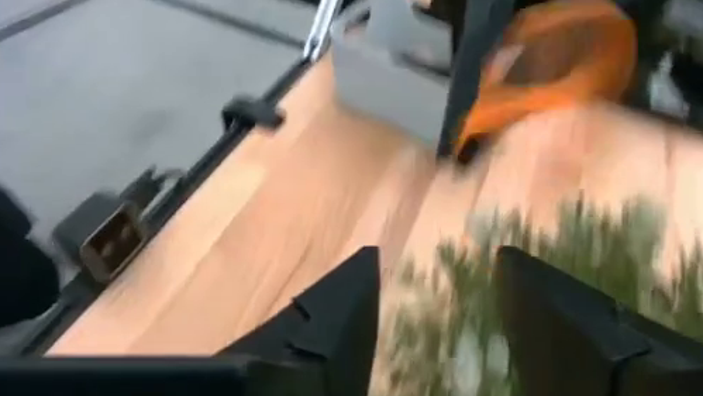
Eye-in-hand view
| depth separation the surface at (609, 27) to the surface at (575, 135) | 374 millimetres. |
| the surface at (150, 37) depth (from camera) | 1971 millimetres. |
| distance camera to the surface at (579, 174) | 462 millimetres. |
| the surface at (609, 27)–the surface at (271, 50) distance | 1983 millimetres. |
| the surface at (285, 334) → the surface at (150, 37) length | 2193 millimetres. |
| more distant: the surface at (271, 50) or the surface at (285, 334) | The surface at (271, 50). |
| camera depth of the surface at (496, 214) | 416 millimetres. |
